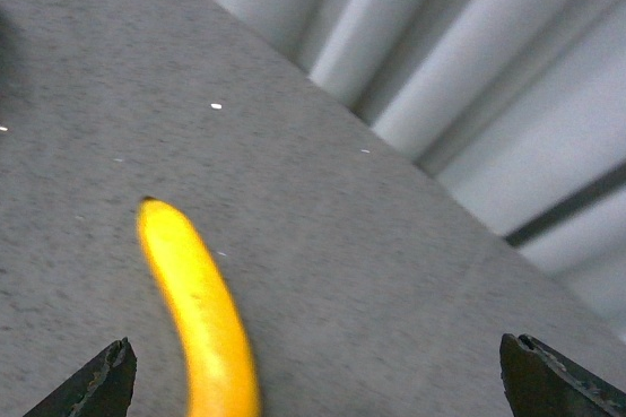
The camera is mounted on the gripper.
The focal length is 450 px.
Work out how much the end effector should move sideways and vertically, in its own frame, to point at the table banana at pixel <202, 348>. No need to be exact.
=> 4 centimetres left, then 9 centimetres down
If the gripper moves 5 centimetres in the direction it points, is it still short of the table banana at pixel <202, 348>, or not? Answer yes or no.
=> Yes
